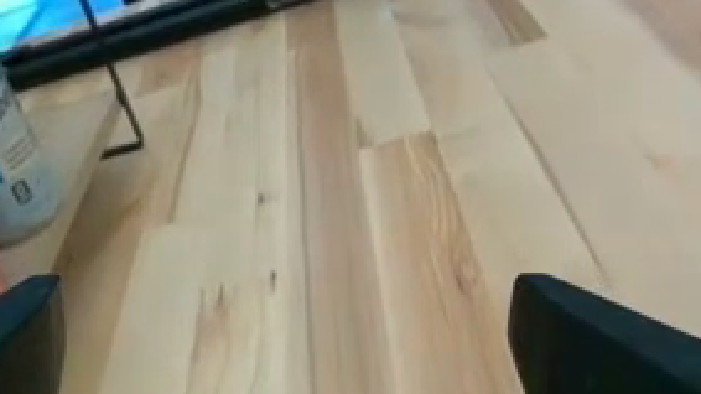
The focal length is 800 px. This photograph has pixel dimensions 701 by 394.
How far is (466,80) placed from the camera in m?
0.502

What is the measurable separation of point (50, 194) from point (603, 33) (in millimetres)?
337

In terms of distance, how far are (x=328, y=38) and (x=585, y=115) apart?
9.59 inches

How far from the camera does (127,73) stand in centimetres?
68.3

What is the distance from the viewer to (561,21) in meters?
0.537

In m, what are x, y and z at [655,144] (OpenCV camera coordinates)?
(0.138, -0.025, 0.400)

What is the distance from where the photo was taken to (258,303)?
37.1 centimetres

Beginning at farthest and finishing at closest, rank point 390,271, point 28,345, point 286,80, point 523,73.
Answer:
point 286,80, point 523,73, point 390,271, point 28,345

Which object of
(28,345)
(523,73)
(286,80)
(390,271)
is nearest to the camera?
(28,345)

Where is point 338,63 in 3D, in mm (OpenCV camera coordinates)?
(-11, -95, 576)

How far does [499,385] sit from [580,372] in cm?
21.2

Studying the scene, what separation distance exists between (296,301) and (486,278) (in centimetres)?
8.3

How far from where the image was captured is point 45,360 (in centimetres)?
9.2

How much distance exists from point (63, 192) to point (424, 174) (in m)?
0.192

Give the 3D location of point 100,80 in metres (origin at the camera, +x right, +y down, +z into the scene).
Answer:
(-0.221, -0.103, 0.681)

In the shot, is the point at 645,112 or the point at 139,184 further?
the point at 139,184

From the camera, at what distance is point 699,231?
34.3 cm

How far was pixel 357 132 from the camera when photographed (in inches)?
19.02

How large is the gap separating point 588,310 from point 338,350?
242 mm

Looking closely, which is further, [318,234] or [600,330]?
[318,234]

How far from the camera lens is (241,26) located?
0.698 metres

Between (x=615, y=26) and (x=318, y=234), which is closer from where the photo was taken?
(x=318, y=234)

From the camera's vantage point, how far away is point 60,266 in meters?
0.442
